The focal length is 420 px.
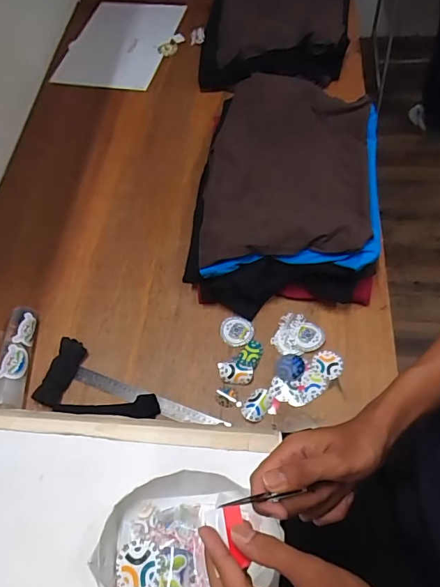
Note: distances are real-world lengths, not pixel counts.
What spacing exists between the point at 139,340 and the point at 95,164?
526 millimetres

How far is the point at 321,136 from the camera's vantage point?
3.290 ft

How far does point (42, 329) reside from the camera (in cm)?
84.8

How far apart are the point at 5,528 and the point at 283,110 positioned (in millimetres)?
972

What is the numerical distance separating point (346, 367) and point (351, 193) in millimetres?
376

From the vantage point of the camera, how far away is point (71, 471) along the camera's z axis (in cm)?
52.7

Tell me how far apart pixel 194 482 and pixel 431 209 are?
178.1 centimetres

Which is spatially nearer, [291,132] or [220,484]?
[220,484]

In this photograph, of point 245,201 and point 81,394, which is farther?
point 245,201

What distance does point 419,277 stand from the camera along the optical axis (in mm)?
1721

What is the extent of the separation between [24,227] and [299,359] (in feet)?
2.229

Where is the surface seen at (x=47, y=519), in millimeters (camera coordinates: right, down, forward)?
(-208, 274, 499)

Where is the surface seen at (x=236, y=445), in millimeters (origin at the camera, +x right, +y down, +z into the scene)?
(22, 196, 530)

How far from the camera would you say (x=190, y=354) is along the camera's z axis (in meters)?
0.787

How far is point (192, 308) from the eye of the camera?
832 mm

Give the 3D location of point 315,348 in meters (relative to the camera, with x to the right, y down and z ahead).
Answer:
(0.175, 0.101, 0.759)

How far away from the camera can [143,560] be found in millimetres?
453

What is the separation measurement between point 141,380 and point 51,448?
0.235 meters

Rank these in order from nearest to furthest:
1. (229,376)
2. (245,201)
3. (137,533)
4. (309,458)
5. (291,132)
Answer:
(309,458) → (137,533) → (229,376) → (245,201) → (291,132)

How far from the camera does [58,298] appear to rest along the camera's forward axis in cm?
88.9

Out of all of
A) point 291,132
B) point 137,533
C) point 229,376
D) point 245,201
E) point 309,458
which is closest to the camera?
point 309,458

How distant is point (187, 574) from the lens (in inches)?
17.53
